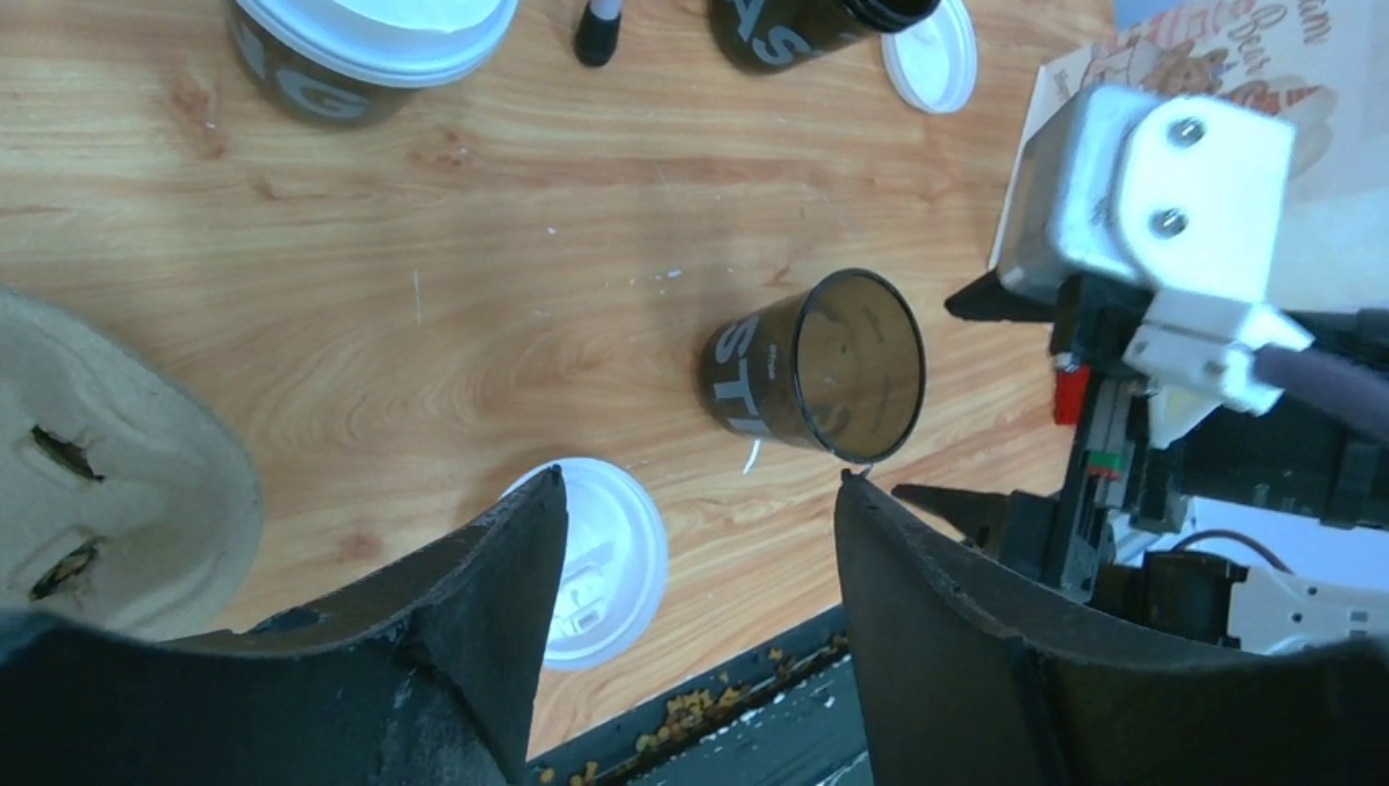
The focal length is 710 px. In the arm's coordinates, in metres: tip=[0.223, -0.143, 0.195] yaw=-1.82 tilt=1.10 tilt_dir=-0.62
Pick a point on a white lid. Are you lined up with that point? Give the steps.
White lid: at (615, 547)
Where the gripper would land if lowered straight down: (447, 470)
Gap right in the image ≈ 0.078 m
Gap up in the image ≈ -0.036 m
Image right, in the arm's axes = (cos(yaw), sin(yaw)) = (cos(-1.82), sin(-1.82)) = (-0.247, -0.969)
Image up, in the arm's axes = (-sin(yaw), cos(yaw)) = (0.969, -0.247)
Move = gap right × image right + gap up × image up = 0.078 × (-0.247, -0.969) + (-0.036) × (0.969, -0.247) = (-0.054, -0.067) m
New position = tip + move = (0.223, -0.143) + (-0.054, -0.067) = (0.169, -0.210) m
Length of the move = √((-0.054)² + (-0.067)²) = 0.086 m
Lined up (within 0.02 m)? 0.086 ≥ 0.02, so no
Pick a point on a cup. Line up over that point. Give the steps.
Cup: at (793, 369)
Where the gripper would land if lowered straight down: (447, 470)
Gap right in the image ≈ 0.116 m
Gap up in the image ≈ 0.045 m
Image right, in the arm's axes = (cos(yaw), sin(yaw)) = (cos(-1.82), sin(-1.82)) = (-0.247, -0.969)
Image up, in the arm's axes = (-sin(yaw), cos(yaw)) = (0.969, -0.247)
Move = gap right × image right + gap up × image up = 0.116 × (-0.247, -0.969) + 0.045 × (0.969, -0.247) = (0.015, -0.124) m
New position = tip + move = (0.223, -0.143) + (0.015, -0.124) = (0.238, -0.267) m
Length of the move = √(0.015² + (-0.124)²) = 0.125 m
Lined up already (within 0.02 m)? 0.125 ≥ 0.02, so no
